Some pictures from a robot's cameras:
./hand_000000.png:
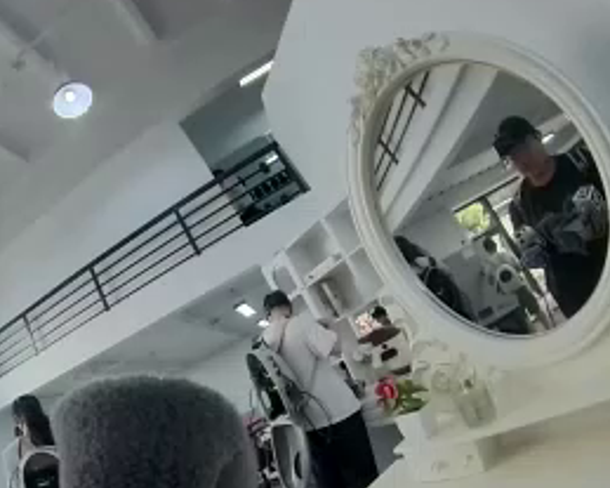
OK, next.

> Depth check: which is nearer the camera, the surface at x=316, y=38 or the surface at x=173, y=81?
the surface at x=316, y=38
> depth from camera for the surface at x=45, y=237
4.46 metres
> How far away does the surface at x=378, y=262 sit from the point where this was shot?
0.91 metres
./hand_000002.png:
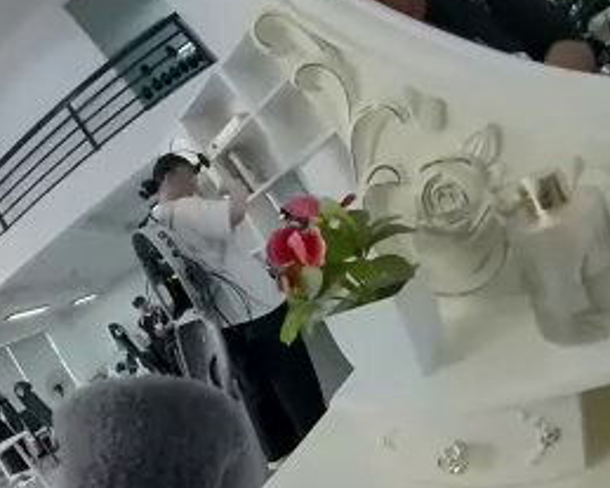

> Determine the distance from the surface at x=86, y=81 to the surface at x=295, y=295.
4.28 metres
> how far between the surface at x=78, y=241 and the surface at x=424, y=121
4.34 metres
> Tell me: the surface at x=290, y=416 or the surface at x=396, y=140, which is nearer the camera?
the surface at x=396, y=140
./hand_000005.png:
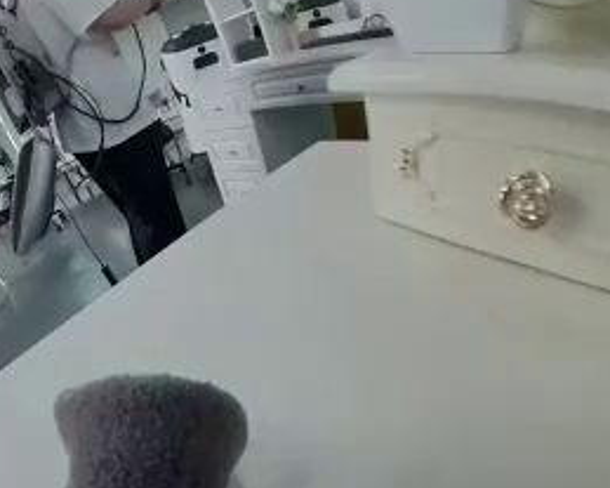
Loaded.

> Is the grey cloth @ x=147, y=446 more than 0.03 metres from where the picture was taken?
yes
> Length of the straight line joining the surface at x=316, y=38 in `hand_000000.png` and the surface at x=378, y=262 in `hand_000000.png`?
1.85 metres
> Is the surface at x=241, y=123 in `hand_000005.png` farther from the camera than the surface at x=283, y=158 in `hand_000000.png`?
no
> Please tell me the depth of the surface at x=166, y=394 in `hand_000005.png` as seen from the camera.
0.07 metres
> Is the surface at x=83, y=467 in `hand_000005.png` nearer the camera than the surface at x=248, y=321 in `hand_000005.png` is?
yes
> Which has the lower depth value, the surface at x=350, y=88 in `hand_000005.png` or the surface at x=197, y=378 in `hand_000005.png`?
the surface at x=197, y=378 in `hand_000005.png`
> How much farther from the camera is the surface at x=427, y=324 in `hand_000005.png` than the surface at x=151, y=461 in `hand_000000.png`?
0.11 metres
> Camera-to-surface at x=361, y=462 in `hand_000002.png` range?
0.34 metres
